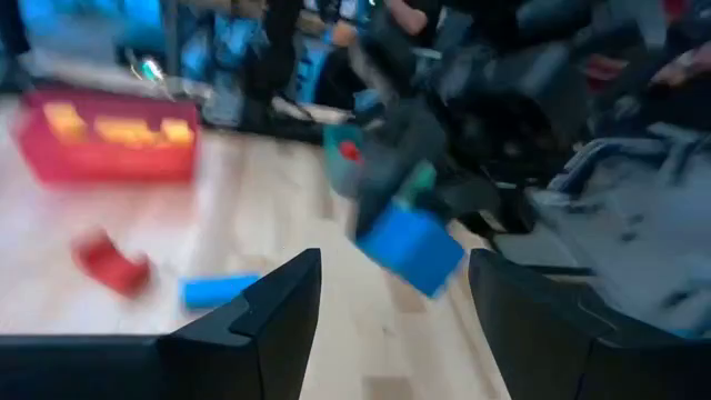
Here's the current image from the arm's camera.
If the gripper pushed the red block near (124, 276) sideways away from itself, which way would the red block near (124, 276) slide, right or left, from the camera's view? Return JSON.
=> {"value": "left"}
Suppose you list the objects from nearest to farthest relative to the camera. Is the blue block near (408, 243) listed earlier than the red block near (124, 276)? Return JSON.
=> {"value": "yes"}
From the camera's view, is it untrue that the red block near (124, 276) is not to the right of the blue block near (408, 243)? Return JSON.
=> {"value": "no"}
